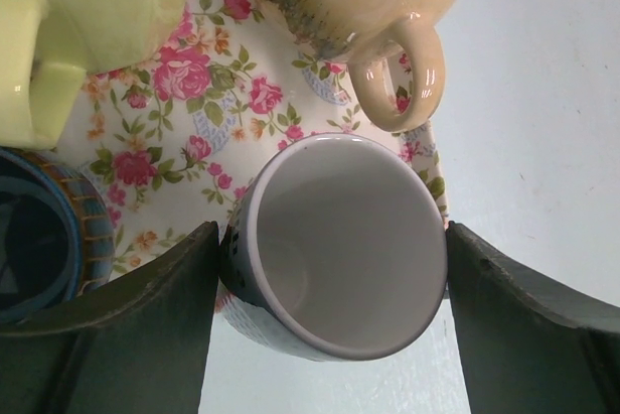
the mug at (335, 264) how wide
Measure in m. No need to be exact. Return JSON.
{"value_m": 0.07}

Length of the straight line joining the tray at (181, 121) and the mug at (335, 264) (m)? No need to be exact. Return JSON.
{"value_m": 0.10}

